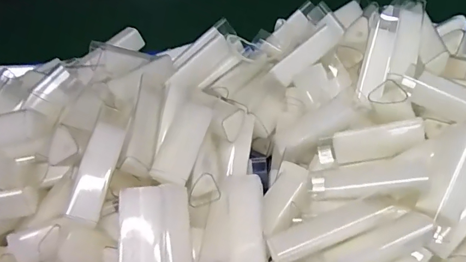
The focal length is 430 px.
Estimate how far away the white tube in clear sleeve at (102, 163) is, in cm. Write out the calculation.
Edges: (116, 109), (80, 218)
Physical size ~ 6.3 cm
Apparent size = sqrt((116 - 80)**2 + (218 - 109)**2) = 115 px
Depth = focal length * physical size / apparent size = 430 * 6.3 / 115 = 23.6 cm
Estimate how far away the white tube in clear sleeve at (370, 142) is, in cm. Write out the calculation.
Edges: (317, 153), (425, 133)
Physical size ~ 7.0 cm
Apparent size = sqrt((425 - 317)**2 + (153 - 133)**2) = 110 px
Depth = focal length * physical size / apparent size = 430 * 7.0 / 110 = 27.4 cm
